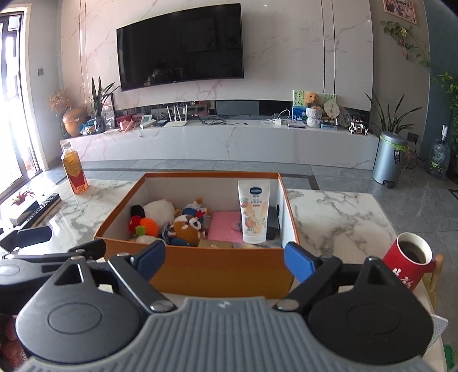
Carrying the plush toys to the lotion tube means a horizontal move to the right in the frame.
To get to the spot where the pink pouch at pixel (224, 229) is, the lotion tube at pixel (254, 211) should go, by the camera's axes, 5.3cm to the left, 4.0cm down and 5.6cm forward.
